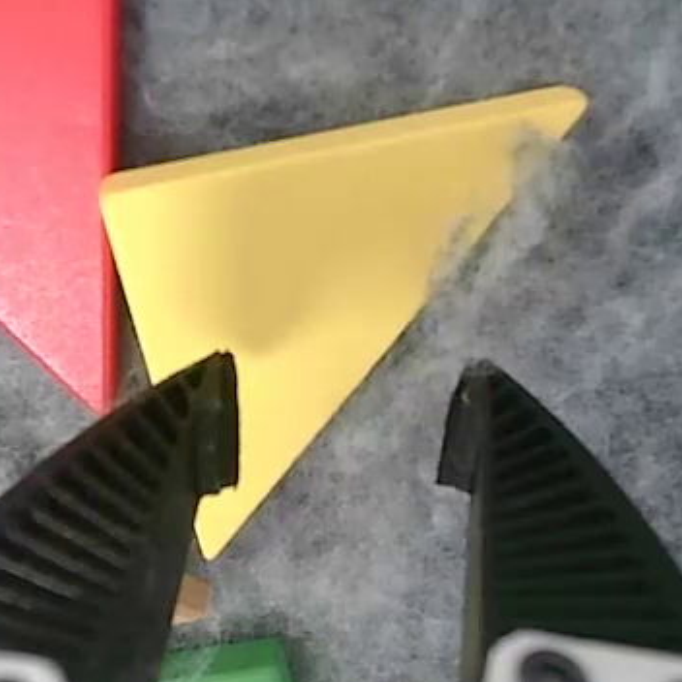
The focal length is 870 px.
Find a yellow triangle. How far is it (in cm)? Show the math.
Position in the image: (291, 254)
Edges: (193, 159), (401, 330)
Span in the image = √((401 - 193)² + (330 - 159)²) = 269 px
Real span ≈ 4.2 cm
Distance from the camera = focal length × real span / span in the image = 870 × 4.2 / 269 = 13.6 cm
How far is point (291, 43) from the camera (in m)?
0.129
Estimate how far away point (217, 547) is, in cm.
15.4
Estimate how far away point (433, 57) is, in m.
0.129
